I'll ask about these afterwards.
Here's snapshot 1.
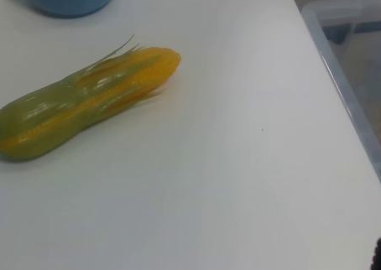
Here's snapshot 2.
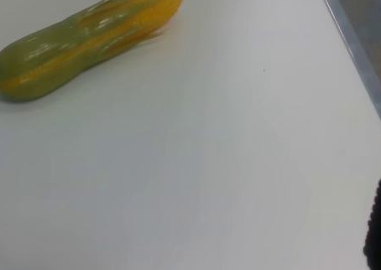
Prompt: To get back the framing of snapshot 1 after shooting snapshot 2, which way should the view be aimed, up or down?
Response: Up.

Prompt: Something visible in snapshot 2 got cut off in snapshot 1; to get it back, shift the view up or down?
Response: Down.

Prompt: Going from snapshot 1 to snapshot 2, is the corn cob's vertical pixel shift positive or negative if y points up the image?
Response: Positive.

